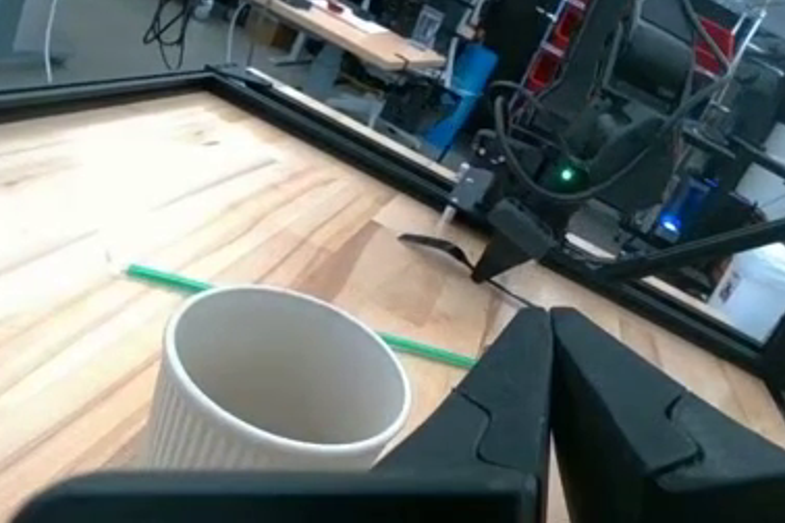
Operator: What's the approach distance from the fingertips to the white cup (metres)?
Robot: For the fingertips to be even with the white cup, the arm must advance 0.127 m.
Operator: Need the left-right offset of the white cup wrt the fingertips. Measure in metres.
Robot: Compared with the fingertips, the white cup sits off to the side by 0.089 m left.
